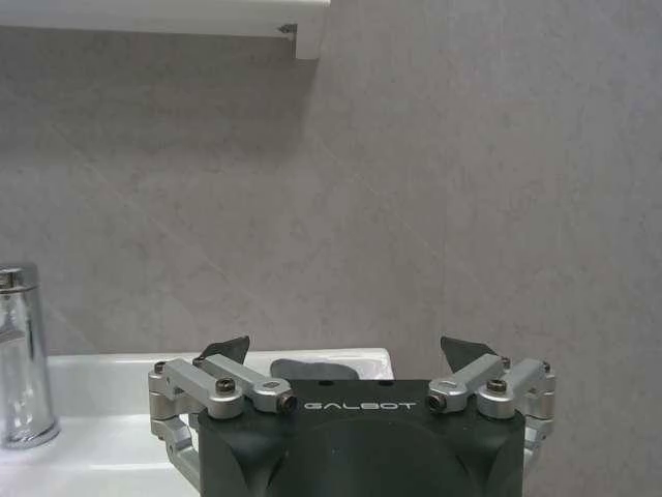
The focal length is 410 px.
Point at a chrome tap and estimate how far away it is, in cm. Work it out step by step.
Pixel: (31, 424)
Edge pixels: (29, 264), (29, 447)
Size in the image = 447 - 264 = 183 px
Real size ≈ 19.3 cm
Distance from the camera = focal length × real size / size in the image = 410 × 19.3 / 183 = 43.2 cm
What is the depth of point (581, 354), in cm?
56.1
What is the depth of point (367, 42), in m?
0.497
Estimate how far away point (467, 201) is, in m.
0.528
